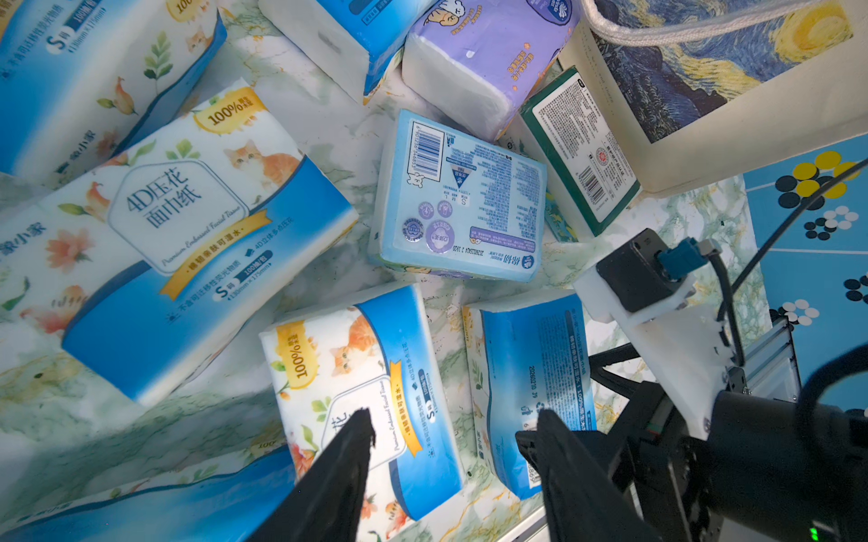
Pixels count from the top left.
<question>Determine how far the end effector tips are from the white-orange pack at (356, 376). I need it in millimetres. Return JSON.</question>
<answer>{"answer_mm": 97}</answer>
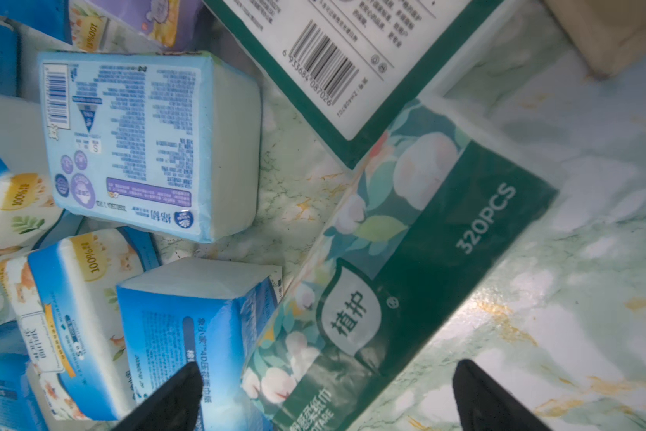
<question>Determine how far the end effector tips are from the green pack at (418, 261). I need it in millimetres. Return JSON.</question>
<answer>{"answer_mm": 52}</answer>
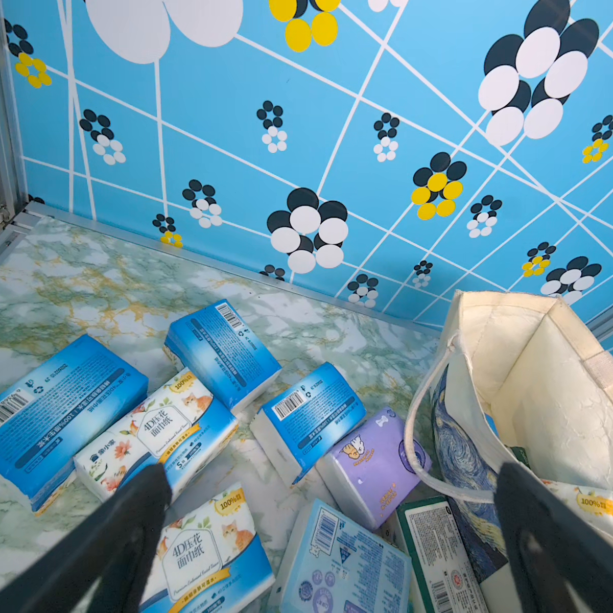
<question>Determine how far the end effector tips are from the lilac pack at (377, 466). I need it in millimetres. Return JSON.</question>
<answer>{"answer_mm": 404}</answer>
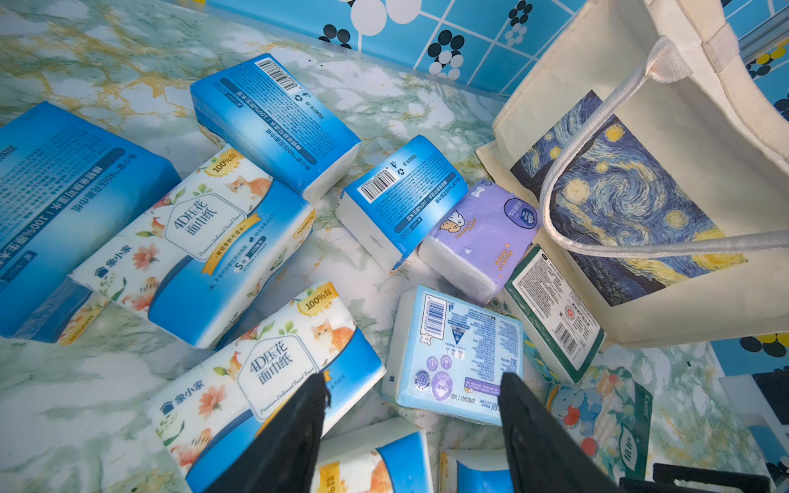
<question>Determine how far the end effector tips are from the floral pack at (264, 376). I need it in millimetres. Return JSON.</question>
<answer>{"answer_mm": 144}</answer>
